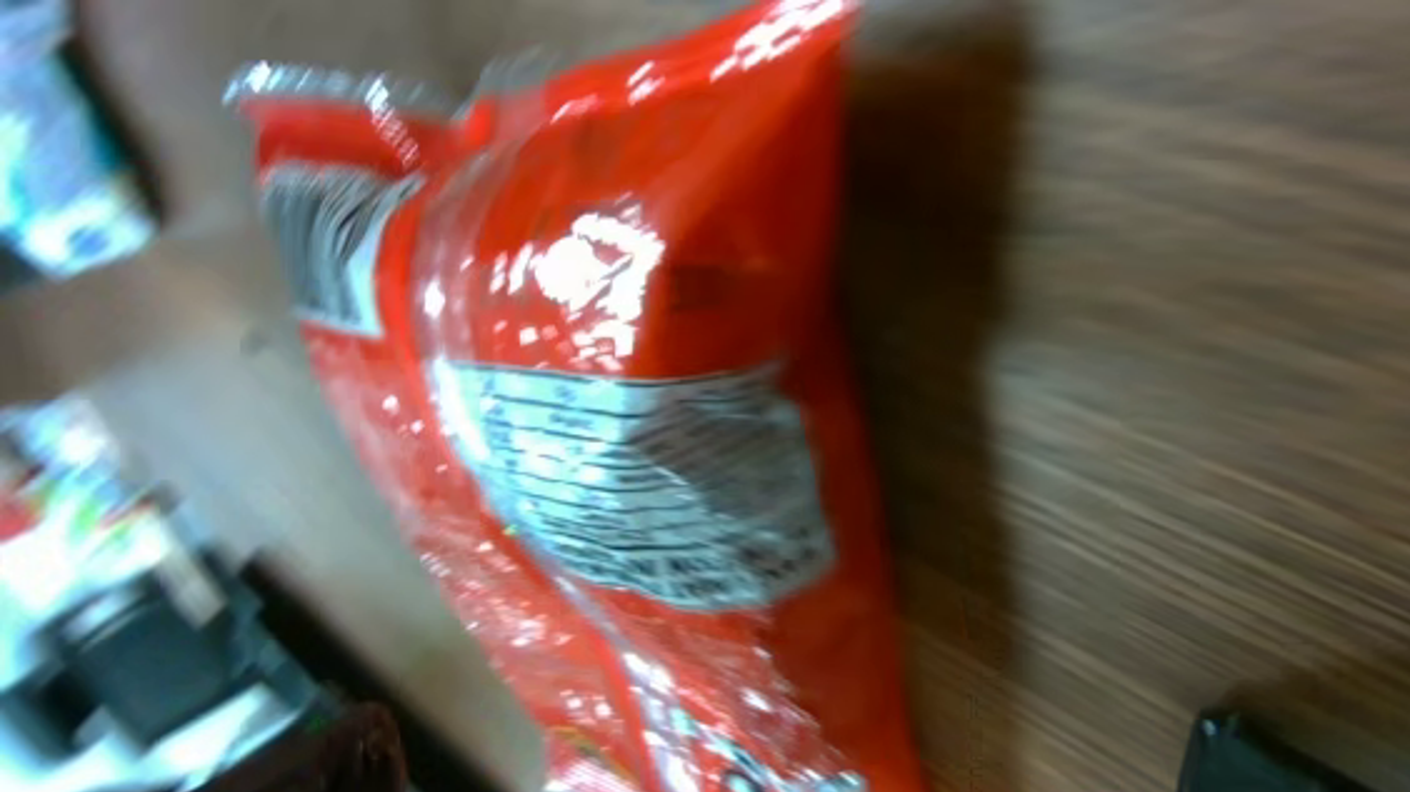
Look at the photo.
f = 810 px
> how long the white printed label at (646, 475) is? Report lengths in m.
~0.041 metres
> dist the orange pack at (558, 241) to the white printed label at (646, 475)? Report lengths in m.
~0.025 metres
